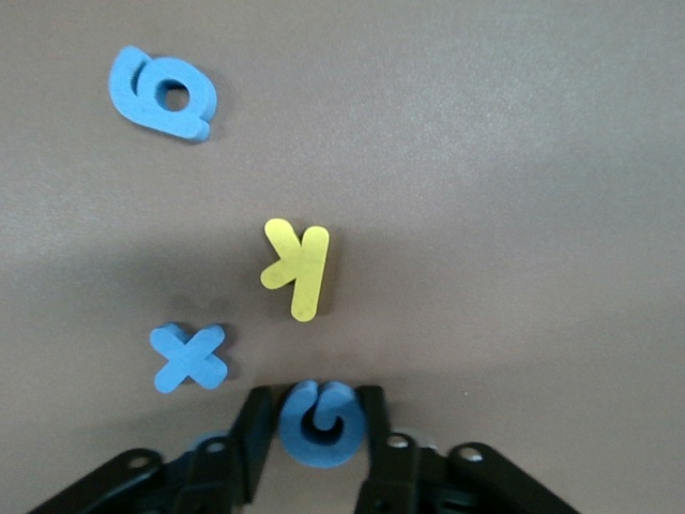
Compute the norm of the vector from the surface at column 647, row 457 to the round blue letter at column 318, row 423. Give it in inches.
5.0 in
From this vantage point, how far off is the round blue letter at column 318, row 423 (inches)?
5.9 in
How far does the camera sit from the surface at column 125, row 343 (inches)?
6.0 in
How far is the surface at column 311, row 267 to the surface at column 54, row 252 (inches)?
3.7 in
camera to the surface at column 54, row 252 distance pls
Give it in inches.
5.8 in
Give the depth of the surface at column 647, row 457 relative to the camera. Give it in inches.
6.2 in
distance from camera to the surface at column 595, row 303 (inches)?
5.9 in
